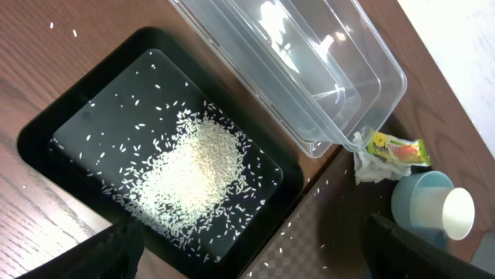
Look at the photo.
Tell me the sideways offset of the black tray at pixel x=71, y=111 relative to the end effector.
From here, 19.2 cm to the left.
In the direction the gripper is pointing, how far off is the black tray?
18.4 cm along the approach axis.
